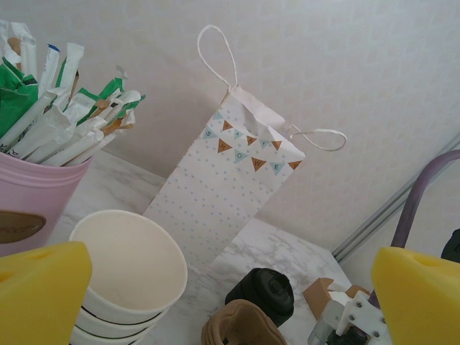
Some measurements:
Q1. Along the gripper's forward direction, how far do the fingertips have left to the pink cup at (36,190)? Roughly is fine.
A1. The pink cup at (36,190): 12cm.

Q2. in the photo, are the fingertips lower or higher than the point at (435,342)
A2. In the photo, the fingertips appear higher than the point at (435,342).

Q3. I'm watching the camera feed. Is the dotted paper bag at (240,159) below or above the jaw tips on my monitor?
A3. In the camera image, the dotted paper bag at (240,159) is above the jaw tips.

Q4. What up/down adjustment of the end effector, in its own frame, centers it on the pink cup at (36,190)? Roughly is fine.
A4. It's 5cm down.

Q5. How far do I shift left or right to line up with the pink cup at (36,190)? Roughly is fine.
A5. About 16cm to the left.

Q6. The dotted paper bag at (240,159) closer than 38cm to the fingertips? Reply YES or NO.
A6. YES

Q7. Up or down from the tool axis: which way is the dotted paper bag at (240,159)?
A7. You'd move down.

